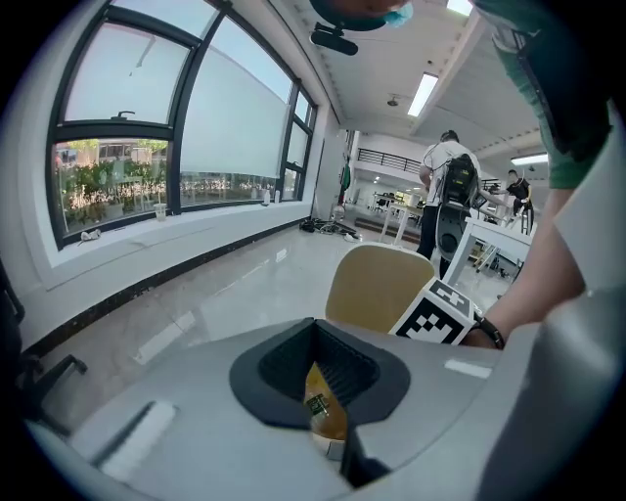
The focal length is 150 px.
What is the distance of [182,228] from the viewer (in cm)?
84.3

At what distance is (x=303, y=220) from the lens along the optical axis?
9.967ft

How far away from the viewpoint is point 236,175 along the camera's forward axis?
1524mm

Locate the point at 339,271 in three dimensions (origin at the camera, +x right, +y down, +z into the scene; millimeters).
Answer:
(51, 42, 262)

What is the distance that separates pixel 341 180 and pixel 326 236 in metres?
1.815

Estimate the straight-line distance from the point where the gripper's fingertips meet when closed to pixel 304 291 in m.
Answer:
0.989

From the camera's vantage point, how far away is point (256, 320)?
2.438 ft

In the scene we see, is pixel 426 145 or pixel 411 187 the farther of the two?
pixel 411 187

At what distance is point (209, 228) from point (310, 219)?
93.15 inches

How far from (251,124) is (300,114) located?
1.445m

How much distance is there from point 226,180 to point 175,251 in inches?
38.87

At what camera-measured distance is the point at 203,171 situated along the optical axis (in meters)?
1.126

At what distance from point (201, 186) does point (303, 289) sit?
4.436ft

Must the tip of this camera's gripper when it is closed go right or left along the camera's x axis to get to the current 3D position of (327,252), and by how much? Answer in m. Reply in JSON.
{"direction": "right", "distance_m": 0.181}

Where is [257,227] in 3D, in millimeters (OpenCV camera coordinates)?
(-644, -251, 1697)

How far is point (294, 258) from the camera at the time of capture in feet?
4.940

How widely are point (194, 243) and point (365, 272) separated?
123.7cm

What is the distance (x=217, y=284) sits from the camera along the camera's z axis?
92.7 cm

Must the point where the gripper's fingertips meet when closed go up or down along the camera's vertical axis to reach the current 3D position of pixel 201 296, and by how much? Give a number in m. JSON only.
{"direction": "down", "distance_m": 0.251}

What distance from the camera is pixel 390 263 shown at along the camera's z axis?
0.222m

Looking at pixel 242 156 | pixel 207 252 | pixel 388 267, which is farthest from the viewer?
pixel 242 156

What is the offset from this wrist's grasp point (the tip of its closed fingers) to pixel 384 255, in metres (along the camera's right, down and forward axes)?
(0.109, -0.042, 0.112)

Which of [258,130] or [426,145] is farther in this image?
[426,145]

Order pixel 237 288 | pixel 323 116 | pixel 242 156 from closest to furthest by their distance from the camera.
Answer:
1. pixel 237 288
2. pixel 242 156
3. pixel 323 116

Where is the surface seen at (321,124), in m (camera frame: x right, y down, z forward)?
(0.204, -2.601, 2.560)

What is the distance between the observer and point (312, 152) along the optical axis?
281.2 cm

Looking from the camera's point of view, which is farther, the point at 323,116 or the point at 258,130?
the point at 323,116
